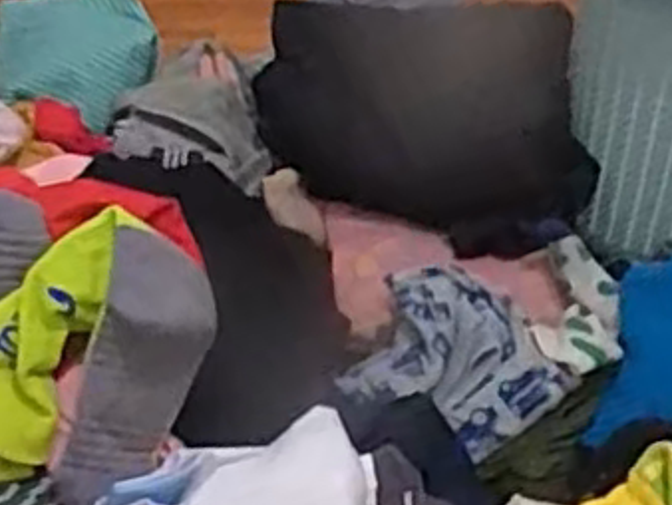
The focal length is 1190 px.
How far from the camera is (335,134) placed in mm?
1135

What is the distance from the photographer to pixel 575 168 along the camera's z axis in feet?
3.407

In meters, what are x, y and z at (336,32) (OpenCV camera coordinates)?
(0.001, -0.210, 1.141)

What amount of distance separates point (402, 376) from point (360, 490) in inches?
7.33

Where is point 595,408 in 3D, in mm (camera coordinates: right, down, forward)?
(205, 124, 947)

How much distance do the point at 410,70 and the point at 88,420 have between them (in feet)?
1.596

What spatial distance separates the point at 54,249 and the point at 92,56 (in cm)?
50.5

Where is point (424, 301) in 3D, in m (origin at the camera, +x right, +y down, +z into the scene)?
(0.073, 0.040, 0.982)

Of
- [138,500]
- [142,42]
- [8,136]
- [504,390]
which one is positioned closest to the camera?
[138,500]

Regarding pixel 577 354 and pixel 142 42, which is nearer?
pixel 577 354

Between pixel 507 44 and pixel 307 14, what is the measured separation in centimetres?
19.8

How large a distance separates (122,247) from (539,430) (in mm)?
367

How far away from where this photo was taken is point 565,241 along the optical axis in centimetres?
100.4

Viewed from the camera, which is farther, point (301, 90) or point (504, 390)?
point (301, 90)

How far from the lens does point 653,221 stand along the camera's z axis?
1081 mm

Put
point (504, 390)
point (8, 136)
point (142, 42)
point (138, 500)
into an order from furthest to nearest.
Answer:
point (142, 42) > point (8, 136) > point (504, 390) > point (138, 500)

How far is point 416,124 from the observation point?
3.679 ft

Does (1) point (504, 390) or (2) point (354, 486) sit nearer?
(2) point (354, 486)

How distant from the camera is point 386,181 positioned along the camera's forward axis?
1.133m

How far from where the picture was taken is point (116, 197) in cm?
85.3

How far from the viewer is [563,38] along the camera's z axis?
1.084 metres

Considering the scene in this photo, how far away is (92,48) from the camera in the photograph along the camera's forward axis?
4.152 ft

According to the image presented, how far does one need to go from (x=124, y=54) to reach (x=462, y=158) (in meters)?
0.394
